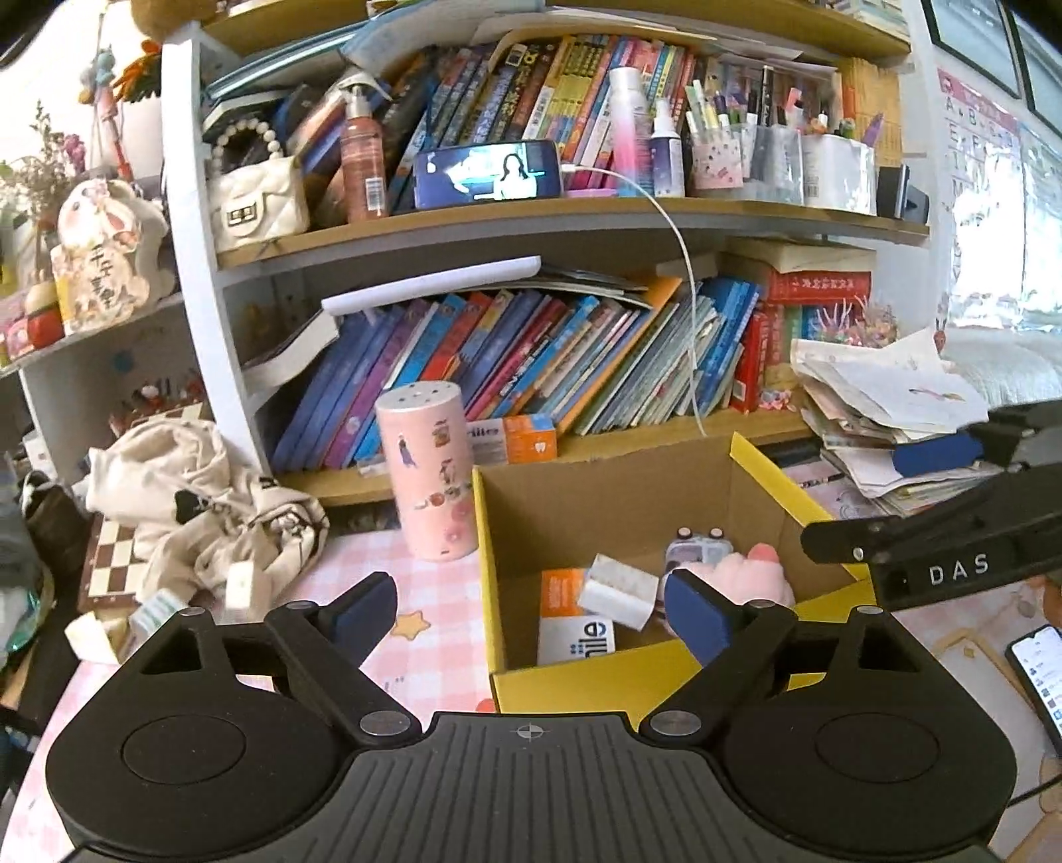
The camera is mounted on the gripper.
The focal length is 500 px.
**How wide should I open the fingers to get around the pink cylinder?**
8cm

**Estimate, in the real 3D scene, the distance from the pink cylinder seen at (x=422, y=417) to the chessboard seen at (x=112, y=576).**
39cm

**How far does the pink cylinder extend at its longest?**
18cm

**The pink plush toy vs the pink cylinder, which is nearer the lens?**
the pink plush toy

